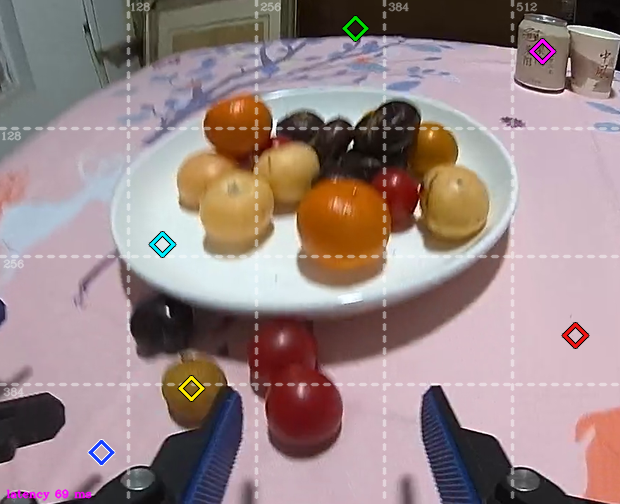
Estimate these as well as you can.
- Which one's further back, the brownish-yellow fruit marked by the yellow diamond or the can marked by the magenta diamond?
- The can
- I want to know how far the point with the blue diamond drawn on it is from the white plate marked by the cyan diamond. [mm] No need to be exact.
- 131mm
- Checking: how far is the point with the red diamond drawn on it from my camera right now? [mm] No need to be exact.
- 182mm
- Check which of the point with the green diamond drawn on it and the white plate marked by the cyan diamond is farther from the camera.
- The point with the green diamond drawn on it
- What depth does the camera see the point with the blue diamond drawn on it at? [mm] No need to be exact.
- 164mm
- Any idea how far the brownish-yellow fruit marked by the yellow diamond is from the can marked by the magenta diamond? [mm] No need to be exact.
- 492mm
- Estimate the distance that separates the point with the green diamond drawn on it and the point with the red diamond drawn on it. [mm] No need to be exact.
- 1321mm
